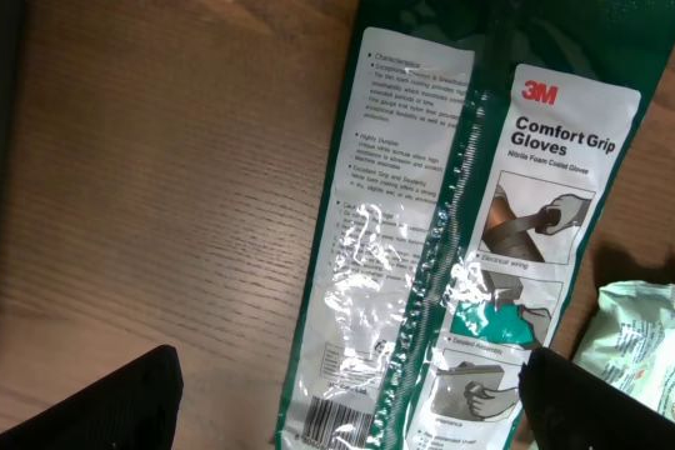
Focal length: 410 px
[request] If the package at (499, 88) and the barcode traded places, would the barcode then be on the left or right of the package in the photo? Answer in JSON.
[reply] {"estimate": "right"}
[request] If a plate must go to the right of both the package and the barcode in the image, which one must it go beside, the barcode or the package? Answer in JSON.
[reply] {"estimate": "the package"}
